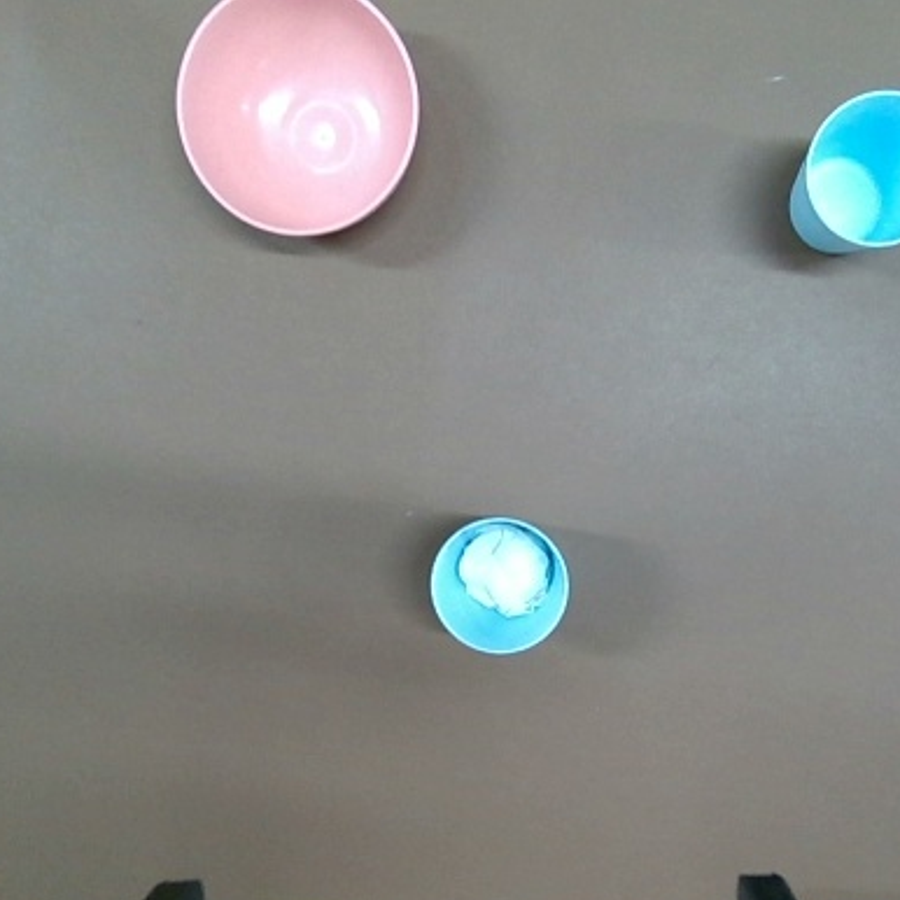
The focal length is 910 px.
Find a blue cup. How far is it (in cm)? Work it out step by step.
Location: (880, 173)
Opposite edges: (874, 92), (874, 248)
Span in the image = 248 − 92 = 156 px
Actual span ≈ 8.6 cm
Distance = focal length × actual span ÷ span in the image = 910 × 8.6 ÷ 156 = 50.2 cm
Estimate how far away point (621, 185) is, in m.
0.542
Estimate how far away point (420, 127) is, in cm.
54.2
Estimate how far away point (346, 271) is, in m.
0.557
